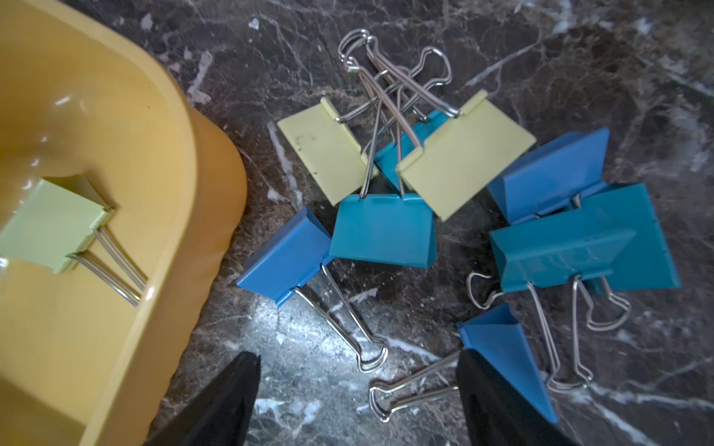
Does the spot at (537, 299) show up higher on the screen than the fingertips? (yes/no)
yes
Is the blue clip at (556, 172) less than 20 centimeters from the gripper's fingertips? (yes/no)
yes
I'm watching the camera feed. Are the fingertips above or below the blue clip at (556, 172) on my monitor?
below
